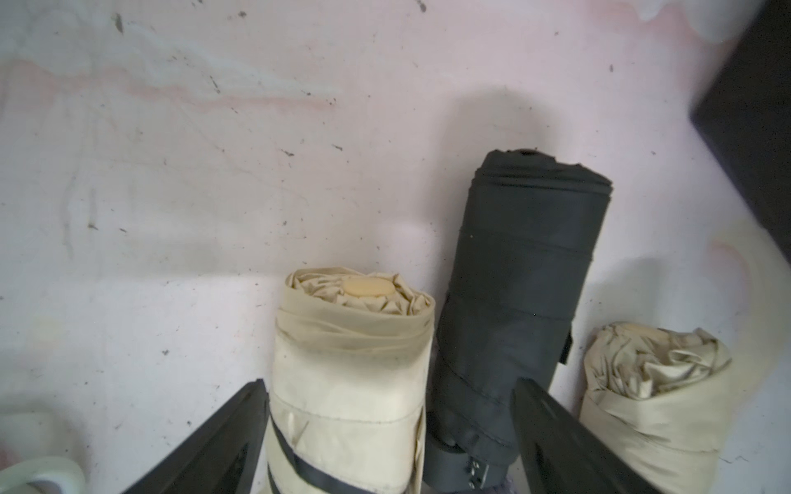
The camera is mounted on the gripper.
(1) The black umbrella located at (521, 278) doesn't move. Which way, right or left, does the strapped cream umbrella located at (351, 385) need to travel in the image to reach it?
Solution: right
(2) Is it true that advancing the gripper 6 centimetres would make its fingertips overshoot the black umbrella located at (521, 278)? Yes or no?
Solution: yes
(3) Considering only the vertical axis of the image, is the strapped cream umbrella located at (351, 385) down or up from the black umbrella located at (521, 278)?
Solution: down
